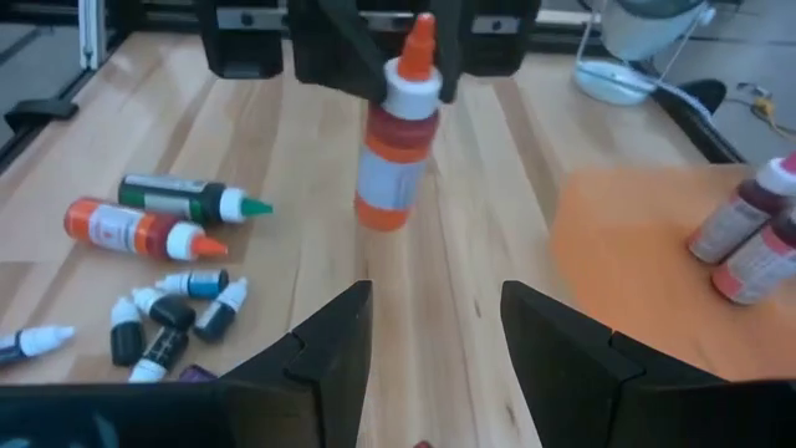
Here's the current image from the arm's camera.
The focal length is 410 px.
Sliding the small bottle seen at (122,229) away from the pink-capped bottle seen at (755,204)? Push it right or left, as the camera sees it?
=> left
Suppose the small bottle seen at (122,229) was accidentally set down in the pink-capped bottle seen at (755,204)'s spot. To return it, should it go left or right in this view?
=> left
